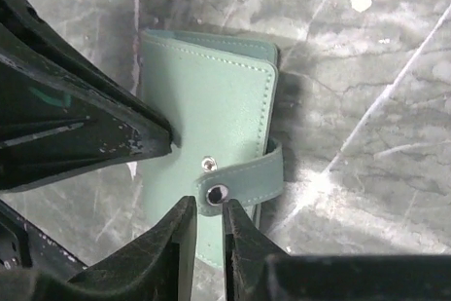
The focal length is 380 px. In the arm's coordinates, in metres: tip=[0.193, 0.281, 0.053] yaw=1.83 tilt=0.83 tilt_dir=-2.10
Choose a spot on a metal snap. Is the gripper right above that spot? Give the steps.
Metal snap: at (218, 194)
Going straight down, the gripper lands at: (229, 193)
Error right in the picture ≈ -0.004 m
Error up in the picture ≈ 0.000 m
Picture right, in the arm's axes = (cos(yaw), sin(yaw)) = (cos(1.83), sin(1.83)) = (-0.256, 0.967)
Picture up, in the arm's axes = (-sin(yaw), cos(yaw)) = (-0.967, -0.256)
Move = error right × picture right + error up × picture up = -0.004 × (-0.256, 0.967) + 0.000 × (-0.967, -0.256) = (0.001, -0.004) m
New position = tip + move = (0.193, 0.281) + (0.001, -0.004) = (0.194, 0.277) m
Length of the move = √(0.001² + (-0.004)²) = 0.004 m
Lined up (within 0.02 m)? 0.004 < 0.02, so yes
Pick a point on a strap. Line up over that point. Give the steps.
Strap: at (252, 182)
Going straight down, the gripper lands at: (229, 193)
Error right in the picture ≈ 0.005 m
Error up in the picture ≈ 0.004 m
Picture right, in the arm's axes = (cos(yaw), sin(yaw)) = (cos(1.83), sin(1.83)) = (-0.256, 0.967)
Picture up, in the arm's axes = (-sin(yaw), cos(yaw)) = (-0.967, -0.256)
Move = error right × picture right + error up × picture up = 0.005 × (-0.256, 0.967) + 0.004 × (-0.967, -0.256) = (-0.005, 0.004) m
New position = tip + move = (0.193, 0.281) + (-0.005, 0.004) = (0.188, 0.285) m
Length of the move = √((-0.005)² + 0.004²) = 0.006 m
Lined up before moving (within 0.02 m)? 0.006 < 0.02, so yes
